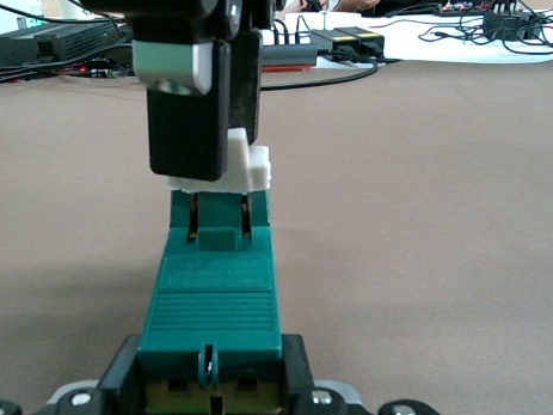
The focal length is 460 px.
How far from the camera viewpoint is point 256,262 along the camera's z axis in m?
0.172

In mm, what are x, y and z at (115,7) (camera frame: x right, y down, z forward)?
(-43, -53, 119)

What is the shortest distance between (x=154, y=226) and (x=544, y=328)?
7.65 inches

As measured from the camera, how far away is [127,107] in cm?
49.1

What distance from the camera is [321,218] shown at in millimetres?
267

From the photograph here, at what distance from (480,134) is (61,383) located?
13.83 inches

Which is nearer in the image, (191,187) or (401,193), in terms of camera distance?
(191,187)

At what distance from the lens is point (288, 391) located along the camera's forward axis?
0.125 m

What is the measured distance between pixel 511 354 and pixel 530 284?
49 millimetres

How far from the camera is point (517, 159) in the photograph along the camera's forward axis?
0.336 metres

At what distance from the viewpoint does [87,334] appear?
18.5 cm

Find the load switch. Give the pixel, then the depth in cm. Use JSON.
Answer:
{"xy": [212, 310], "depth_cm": 14.8}

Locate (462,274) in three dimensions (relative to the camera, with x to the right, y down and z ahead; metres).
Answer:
(0.085, 0.031, 0.217)

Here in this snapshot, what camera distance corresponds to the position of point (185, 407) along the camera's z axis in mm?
141

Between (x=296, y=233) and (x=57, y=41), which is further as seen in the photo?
(x=57, y=41)

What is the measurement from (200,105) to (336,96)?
0.376 m

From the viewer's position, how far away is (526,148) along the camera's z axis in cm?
35.4

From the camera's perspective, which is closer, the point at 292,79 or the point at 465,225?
the point at 465,225
